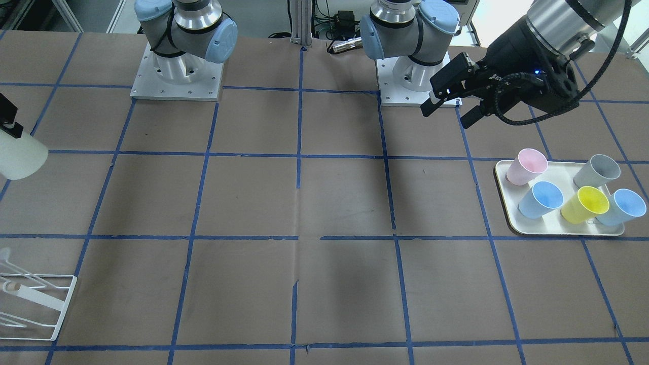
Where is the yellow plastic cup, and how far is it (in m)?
(589, 202), 0.884 m
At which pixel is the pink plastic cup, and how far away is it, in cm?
(530, 162), 93.6 cm
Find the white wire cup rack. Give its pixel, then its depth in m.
(31, 305), 0.740 m
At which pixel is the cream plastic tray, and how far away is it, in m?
(563, 174), 0.973 m
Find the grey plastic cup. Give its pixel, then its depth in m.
(600, 169), 0.931 m
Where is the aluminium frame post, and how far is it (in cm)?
(300, 10), 109.3 cm
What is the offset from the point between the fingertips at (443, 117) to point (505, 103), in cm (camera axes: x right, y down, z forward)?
8.7, -1.7, -2.4
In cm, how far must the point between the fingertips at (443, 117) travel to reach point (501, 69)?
12.5
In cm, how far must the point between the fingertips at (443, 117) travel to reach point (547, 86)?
17.9
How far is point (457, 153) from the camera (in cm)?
99.4
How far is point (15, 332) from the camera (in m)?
0.716
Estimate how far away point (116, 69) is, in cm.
109.9
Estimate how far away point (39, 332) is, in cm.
72.2
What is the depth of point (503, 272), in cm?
83.1
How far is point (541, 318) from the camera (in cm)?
78.5
